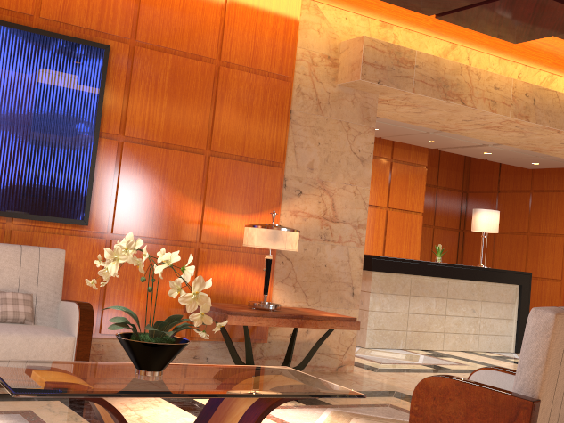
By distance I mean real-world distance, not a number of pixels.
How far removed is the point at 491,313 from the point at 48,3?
24.7 feet

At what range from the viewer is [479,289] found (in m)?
10.9

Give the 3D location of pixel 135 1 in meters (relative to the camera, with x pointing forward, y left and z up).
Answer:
(6.43, 1.21, 1.74)

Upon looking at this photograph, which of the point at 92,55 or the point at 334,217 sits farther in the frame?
the point at 334,217

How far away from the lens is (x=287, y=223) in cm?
730

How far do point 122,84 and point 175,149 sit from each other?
2.33 ft

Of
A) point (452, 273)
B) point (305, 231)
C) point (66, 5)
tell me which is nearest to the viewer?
point (66, 5)

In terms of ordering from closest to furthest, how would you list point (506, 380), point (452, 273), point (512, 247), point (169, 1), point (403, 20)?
point (506, 380) → point (169, 1) → point (403, 20) → point (452, 273) → point (512, 247)

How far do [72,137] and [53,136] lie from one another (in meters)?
0.15

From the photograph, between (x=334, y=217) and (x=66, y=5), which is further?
(x=334, y=217)

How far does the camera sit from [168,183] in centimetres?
659

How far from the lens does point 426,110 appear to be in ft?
27.7

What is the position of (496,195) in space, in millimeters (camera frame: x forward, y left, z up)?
(15551, -4189, 319)

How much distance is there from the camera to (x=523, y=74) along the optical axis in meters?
9.03

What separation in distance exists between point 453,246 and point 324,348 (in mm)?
9101

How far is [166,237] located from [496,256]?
10.2 metres

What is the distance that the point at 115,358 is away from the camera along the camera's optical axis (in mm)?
6413

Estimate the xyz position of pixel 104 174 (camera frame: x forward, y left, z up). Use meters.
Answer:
(6.29, 1.42, 0.30)

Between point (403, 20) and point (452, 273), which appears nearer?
point (403, 20)

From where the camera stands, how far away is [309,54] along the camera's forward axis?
741 centimetres

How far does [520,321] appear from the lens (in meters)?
11.3

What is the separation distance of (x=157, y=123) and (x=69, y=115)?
769 mm

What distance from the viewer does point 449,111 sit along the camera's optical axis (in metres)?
8.40
